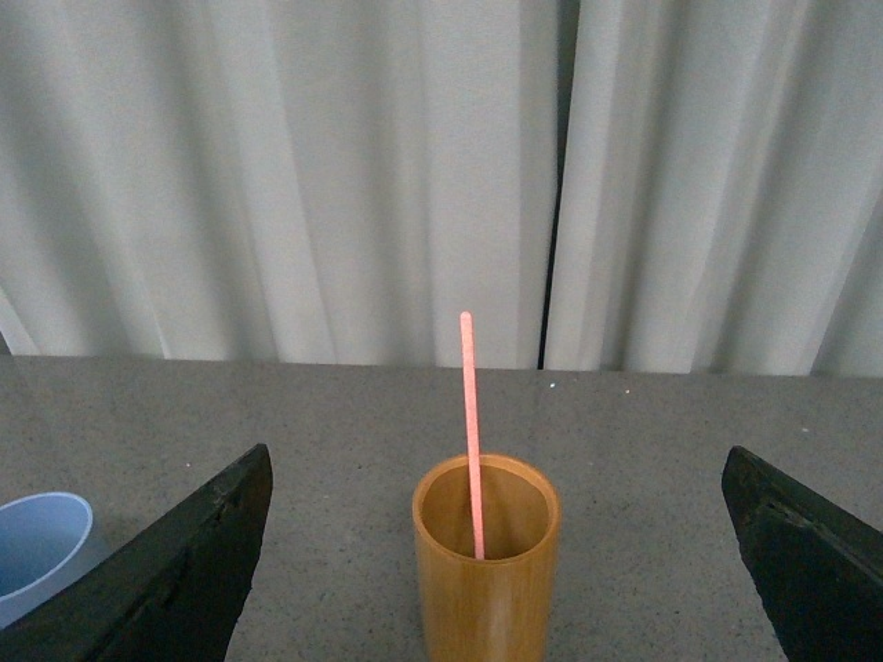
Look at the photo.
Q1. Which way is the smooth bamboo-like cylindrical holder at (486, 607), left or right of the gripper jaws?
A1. right

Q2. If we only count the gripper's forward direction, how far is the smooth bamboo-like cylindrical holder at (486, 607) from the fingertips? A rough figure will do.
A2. 10 cm

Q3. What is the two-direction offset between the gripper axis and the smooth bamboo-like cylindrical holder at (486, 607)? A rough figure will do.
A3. 1 cm right, 19 cm down

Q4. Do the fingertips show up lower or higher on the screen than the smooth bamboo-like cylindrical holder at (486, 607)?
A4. higher

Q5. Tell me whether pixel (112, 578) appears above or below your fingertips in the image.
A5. below

